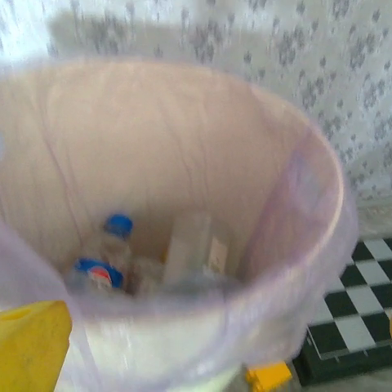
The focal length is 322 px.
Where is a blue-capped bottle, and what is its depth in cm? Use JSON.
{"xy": [118, 225], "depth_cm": 38.4}
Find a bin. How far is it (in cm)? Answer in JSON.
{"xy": [301, 269], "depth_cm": 14.8}
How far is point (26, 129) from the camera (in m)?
0.266
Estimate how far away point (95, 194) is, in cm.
36.0
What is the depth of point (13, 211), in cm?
27.3
